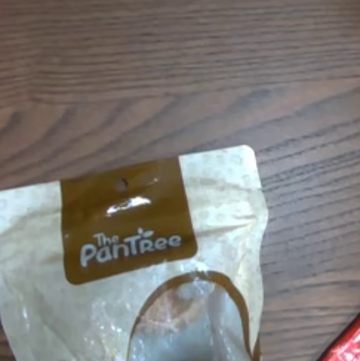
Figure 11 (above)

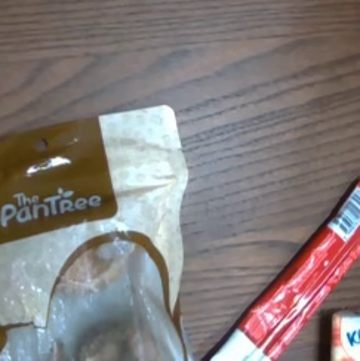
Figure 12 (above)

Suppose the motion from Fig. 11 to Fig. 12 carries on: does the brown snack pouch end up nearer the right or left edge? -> left
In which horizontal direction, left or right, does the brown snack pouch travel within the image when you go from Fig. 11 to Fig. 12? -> left
